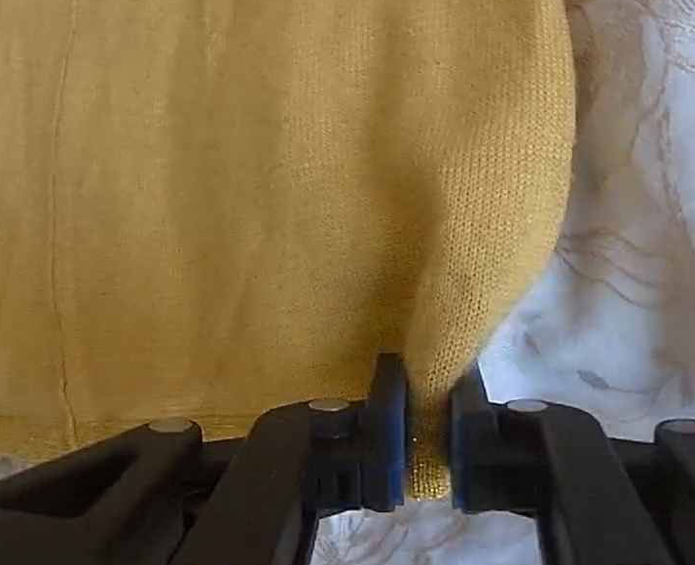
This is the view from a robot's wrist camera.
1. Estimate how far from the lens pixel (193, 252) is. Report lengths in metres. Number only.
0.20
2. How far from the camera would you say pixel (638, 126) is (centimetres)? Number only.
13
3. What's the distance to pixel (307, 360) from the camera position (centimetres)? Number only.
17
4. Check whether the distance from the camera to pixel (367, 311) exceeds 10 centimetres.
yes
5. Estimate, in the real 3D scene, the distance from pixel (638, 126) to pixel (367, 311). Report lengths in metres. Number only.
0.07
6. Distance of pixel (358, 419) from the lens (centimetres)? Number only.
10
